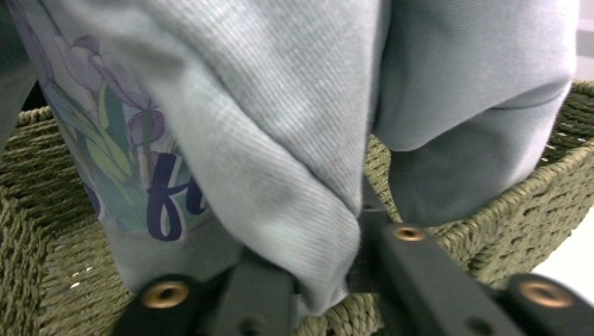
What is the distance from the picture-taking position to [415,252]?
0.064m

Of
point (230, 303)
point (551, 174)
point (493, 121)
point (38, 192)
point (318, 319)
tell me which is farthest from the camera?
point (38, 192)

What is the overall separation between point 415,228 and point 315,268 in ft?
0.093

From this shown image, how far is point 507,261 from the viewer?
0.523 ft

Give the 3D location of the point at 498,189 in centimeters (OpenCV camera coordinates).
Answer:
(8.2, 0.9, 12.3)

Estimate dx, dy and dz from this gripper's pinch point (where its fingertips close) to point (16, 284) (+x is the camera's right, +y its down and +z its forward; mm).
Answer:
(-203, 75, 98)

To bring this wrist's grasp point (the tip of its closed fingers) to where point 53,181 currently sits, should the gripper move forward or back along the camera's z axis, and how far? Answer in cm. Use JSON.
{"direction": "forward", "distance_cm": 14.3}

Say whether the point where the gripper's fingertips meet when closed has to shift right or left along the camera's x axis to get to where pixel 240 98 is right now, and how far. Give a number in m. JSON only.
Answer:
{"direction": "left", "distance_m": 0.020}

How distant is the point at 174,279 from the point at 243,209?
2.0 cm

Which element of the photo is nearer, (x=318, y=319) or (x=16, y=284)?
(x=318, y=319)

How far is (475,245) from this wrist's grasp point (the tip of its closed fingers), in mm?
63

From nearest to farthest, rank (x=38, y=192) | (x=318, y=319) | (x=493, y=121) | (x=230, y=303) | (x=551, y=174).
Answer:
(x=230, y=303)
(x=318, y=319)
(x=493, y=121)
(x=551, y=174)
(x=38, y=192)

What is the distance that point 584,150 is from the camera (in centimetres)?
14.2

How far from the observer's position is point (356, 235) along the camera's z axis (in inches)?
2.65

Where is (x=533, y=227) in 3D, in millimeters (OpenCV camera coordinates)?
(120, 30, 153)

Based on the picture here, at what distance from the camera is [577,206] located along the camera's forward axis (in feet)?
0.594

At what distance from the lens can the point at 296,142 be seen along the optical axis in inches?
2.14

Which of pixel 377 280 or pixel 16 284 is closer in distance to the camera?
pixel 377 280

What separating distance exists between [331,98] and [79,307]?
25.3 cm

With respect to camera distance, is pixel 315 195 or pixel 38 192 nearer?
pixel 315 195

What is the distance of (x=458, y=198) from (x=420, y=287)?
0.089 meters

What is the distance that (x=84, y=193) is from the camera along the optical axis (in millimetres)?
276

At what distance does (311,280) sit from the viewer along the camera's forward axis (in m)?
0.062

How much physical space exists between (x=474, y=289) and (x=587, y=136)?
221 mm

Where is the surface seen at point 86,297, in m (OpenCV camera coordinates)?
(-0.156, 0.096, 0.224)

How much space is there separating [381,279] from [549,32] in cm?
8.4

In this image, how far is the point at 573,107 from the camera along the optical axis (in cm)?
20.2
